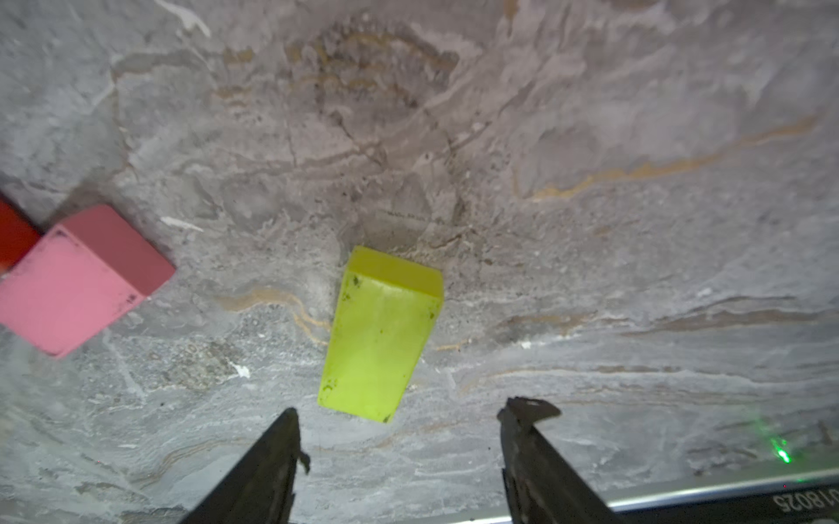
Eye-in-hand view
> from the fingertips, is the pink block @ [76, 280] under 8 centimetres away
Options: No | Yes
No
